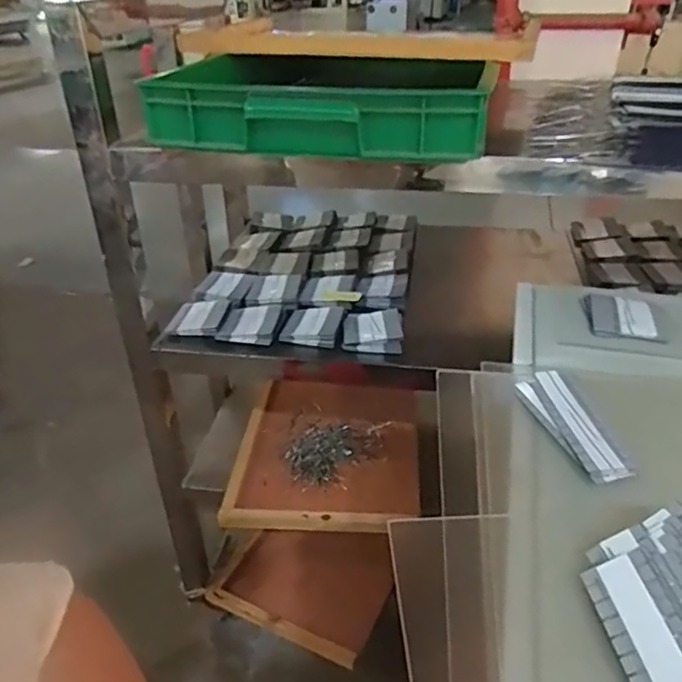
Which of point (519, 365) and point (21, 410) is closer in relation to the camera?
point (519, 365)

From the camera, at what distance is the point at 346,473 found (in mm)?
969

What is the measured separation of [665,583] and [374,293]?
62.1 cm

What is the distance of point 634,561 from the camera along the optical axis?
0.359 m

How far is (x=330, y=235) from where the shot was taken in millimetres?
1103

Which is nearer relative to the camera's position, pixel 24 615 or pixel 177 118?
pixel 24 615

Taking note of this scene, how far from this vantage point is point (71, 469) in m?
1.602

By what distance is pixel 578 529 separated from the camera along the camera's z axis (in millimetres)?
413

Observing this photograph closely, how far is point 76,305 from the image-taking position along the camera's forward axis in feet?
6.151

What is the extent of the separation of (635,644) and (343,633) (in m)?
0.804

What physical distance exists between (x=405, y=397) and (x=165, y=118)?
0.672 m

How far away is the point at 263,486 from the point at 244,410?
0.177 m

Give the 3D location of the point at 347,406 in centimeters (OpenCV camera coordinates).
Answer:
(1.3, 12.8, 114.4)

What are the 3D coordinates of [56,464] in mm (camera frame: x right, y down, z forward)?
(-770, 333, 1598)

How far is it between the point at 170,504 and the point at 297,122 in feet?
2.186

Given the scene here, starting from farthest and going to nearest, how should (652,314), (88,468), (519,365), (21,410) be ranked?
(21,410) > (88,468) > (652,314) > (519,365)

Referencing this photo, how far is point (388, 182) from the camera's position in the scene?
1.214 metres

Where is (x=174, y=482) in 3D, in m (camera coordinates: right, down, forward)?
(-0.273, 0.232, 0.968)

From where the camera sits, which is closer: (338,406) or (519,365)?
(519,365)

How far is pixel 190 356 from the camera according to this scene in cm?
81.7

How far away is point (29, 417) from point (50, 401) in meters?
0.075

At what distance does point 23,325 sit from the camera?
1810 mm

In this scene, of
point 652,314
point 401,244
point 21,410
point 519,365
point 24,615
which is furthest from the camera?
point 21,410
